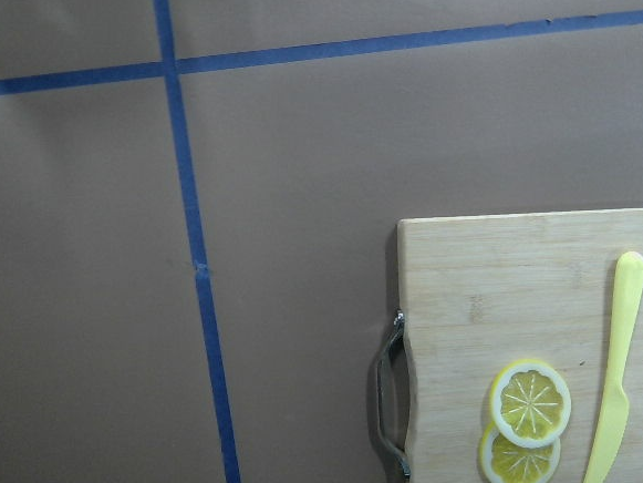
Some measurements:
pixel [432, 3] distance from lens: 36.3 cm
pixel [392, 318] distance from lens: 36.6 cm
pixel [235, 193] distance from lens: 35.4 cm
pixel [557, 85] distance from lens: 37.3 cm
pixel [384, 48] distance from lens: 36.1 cm
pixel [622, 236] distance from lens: 36.2 cm
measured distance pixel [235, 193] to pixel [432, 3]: 19.2 cm
